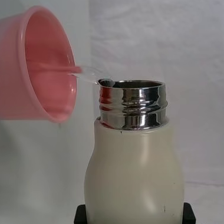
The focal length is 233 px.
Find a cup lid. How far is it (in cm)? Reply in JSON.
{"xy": [12, 74], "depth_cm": 11.2}
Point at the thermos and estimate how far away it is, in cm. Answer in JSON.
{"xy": [133, 186], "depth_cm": 13.5}
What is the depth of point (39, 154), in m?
0.272
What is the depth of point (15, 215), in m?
0.223
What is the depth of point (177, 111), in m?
0.520
